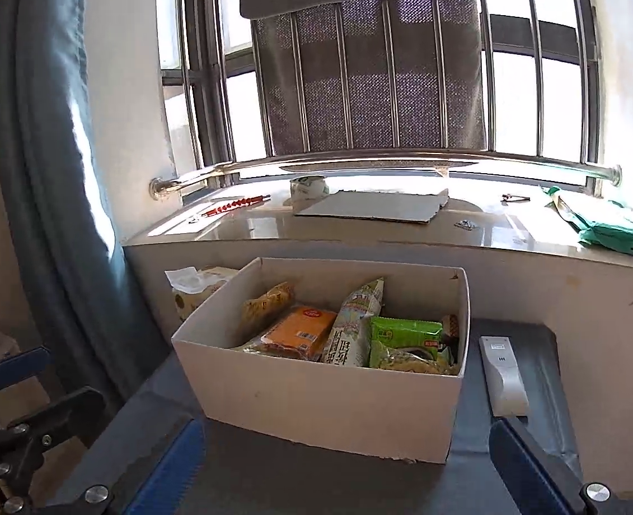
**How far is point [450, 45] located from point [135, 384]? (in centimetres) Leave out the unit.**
114.2

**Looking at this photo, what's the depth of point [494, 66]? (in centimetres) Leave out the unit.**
69.0

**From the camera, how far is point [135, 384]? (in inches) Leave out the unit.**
28.3

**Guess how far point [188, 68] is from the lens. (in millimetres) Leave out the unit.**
908

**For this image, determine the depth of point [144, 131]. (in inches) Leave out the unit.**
32.6

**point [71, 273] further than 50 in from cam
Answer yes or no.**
No

